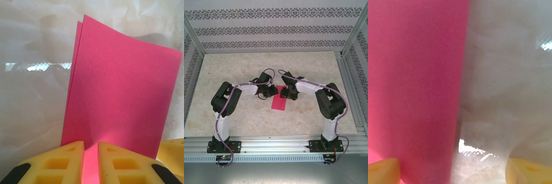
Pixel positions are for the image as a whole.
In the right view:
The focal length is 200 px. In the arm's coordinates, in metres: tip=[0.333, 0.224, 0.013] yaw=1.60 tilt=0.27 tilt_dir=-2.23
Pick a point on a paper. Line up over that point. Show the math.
Paper: at (380, 43)
Where the gripper would land: (454, 164)
Error right in the picture ≈ -0.031 m
Error up in the picture ≈ 0.056 m
Picture right, in the arm's axes = (cos(yaw), sin(yaw)) = (cos(1.60), sin(1.60)) = (-0.029, 1.000)
Picture up, in the arm's axes = (-sin(yaw), cos(yaw)) = (-1.000, -0.029)
Move = error right * picture right + error up * picture up = -0.031 * (-0.029, 1.000) + 0.056 * (-1.000, -0.029) = (-0.055, -0.033) m
Goal = tip + move = (0.333, 0.224) + (-0.055, -0.033) = (0.278, 0.191) m
Length of the move = sqrt((-0.055)^2 + (-0.033)^2) = 0.064 m
Lined up already (within 0.02 m)? 0.064 >= 0.02, so no
